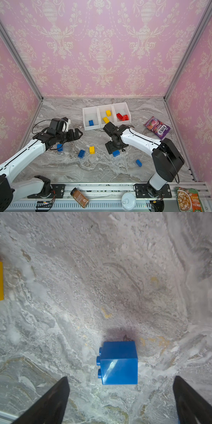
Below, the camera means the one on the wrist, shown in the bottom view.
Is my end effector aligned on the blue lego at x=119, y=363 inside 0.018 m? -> yes
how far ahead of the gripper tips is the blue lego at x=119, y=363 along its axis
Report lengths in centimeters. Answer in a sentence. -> Counting only the direction the gripper points, the blue lego at x=119, y=363 is ahead of the jaw tips by 2.5 cm.
